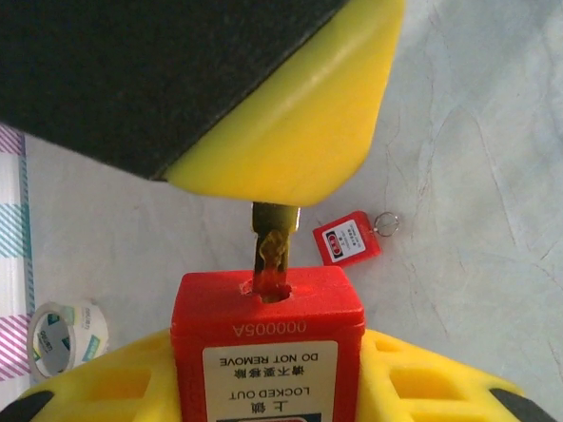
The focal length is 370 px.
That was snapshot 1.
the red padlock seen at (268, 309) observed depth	0.07 meters
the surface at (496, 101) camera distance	0.29 meters
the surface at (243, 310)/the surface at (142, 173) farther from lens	The surface at (243, 310)
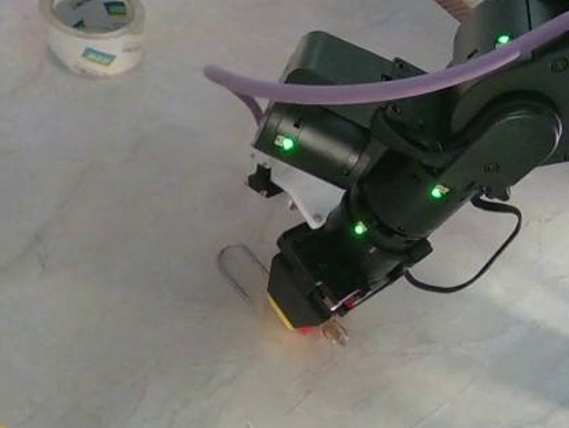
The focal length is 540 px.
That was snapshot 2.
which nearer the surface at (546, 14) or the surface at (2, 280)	The surface at (546, 14)
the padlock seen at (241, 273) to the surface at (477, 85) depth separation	0.21 meters
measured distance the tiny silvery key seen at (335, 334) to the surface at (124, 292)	0.17 meters
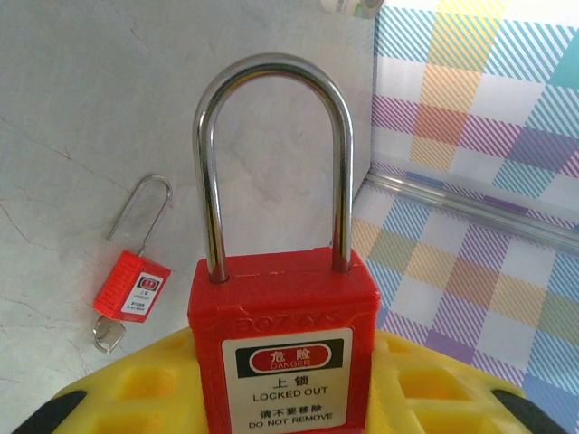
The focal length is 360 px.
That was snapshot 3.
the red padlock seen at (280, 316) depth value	0.07 meters
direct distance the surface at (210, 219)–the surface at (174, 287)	0.28 meters
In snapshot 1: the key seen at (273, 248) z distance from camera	0.07 meters
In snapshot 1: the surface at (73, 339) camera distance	0.42 meters
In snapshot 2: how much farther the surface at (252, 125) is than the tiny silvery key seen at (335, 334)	0.13 meters
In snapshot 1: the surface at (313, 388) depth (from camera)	0.08 meters
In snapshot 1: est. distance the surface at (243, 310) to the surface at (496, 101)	0.29 meters
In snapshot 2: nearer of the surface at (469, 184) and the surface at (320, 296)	The surface at (469, 184)
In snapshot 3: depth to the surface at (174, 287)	0.33 meters
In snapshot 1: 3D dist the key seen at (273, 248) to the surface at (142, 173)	0.04 meters
